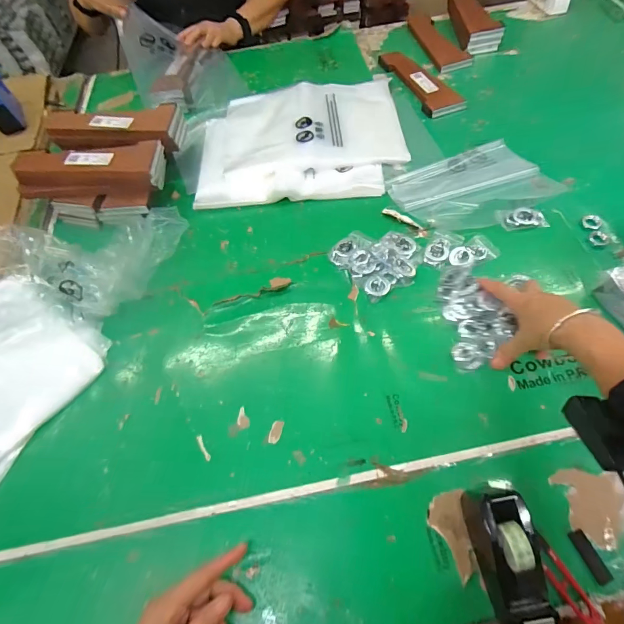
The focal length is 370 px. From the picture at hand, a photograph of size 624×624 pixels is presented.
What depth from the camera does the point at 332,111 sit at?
0.719 m

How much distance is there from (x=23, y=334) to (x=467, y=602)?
650 millimetres

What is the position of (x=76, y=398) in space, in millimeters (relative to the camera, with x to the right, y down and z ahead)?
(-313, 117, 512)

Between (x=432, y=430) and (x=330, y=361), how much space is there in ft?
0.512

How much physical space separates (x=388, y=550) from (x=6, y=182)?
909mm

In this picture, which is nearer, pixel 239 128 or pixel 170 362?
pixel 170 362

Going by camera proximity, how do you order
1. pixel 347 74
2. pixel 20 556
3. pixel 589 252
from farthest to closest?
pixel 347 74 > pixel 589 252 > pixel 20 556

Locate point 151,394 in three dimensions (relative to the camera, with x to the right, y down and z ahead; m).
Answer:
(-0.213, 0.111, 0.506)

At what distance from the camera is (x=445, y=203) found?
603mm

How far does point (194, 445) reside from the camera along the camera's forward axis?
0.466 metres

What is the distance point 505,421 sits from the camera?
430 millimetres

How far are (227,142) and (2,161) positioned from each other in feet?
1.402

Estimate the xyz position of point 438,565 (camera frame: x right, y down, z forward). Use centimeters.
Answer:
(13.4, 26.5, 37.2)

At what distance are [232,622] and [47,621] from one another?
0.206 metres

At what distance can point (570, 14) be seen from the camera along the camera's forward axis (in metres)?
0.813

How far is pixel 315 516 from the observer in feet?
1.347

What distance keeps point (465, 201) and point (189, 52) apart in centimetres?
71.4

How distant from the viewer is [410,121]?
2.318 ft

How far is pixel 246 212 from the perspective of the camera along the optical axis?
65.5 centimetres

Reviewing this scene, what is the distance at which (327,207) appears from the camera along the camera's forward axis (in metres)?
0.634

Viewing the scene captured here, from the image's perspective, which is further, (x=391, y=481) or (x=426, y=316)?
(x=426, y=316)

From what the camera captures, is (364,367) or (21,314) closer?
(364,367)

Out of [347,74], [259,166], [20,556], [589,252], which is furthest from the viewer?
[347,74]
